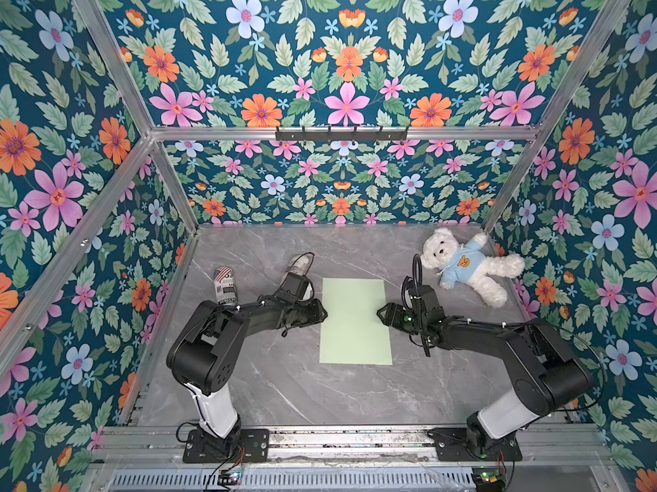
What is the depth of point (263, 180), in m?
1.10
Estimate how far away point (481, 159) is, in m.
1.04
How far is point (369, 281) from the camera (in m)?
1.07
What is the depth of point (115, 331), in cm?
84.3
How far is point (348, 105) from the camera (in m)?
0.89
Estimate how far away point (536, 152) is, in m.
0.98
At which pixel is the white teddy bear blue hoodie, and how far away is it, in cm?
(455, 261), 102.5 cm
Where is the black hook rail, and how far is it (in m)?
(303, 136), 0.936 m
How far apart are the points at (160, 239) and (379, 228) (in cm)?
80.5
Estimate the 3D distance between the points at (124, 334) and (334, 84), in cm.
91.4
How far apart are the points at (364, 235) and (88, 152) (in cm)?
87.8
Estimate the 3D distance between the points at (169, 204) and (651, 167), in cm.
133.2
